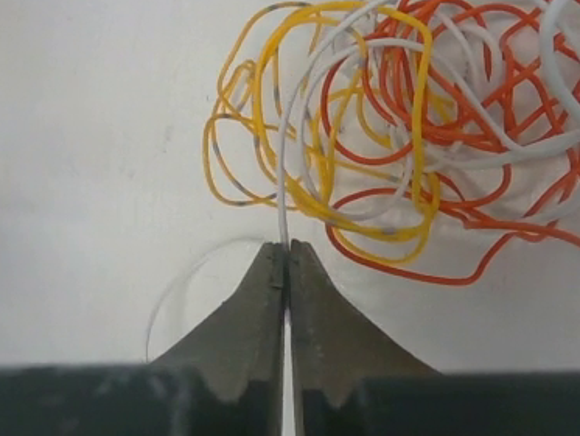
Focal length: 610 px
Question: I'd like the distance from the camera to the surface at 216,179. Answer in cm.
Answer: 23.0 centimeters

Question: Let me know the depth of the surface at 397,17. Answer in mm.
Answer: 174 millimeters

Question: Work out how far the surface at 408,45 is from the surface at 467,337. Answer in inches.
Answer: 3.4 inches

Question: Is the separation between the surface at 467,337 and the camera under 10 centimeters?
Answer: no

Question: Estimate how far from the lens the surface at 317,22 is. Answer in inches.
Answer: 8.0 inches

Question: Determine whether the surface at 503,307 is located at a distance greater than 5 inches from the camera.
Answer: yes

